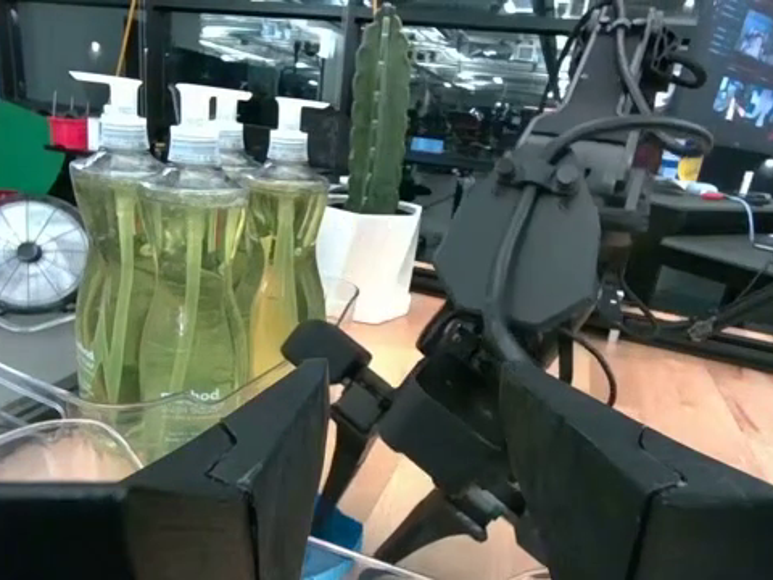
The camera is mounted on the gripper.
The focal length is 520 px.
Input: I need the approach-axis distance from the fingertips to the pump bottle @ 116,287. Measure in metres. Answer in JSON.
Output: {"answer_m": 0.216}
Input: How far do I need to slide sideways to line up with the pump bottle @ 116,287? Measure in metres. Answer in JSON. Count right as positive.
Output: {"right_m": -0.173}
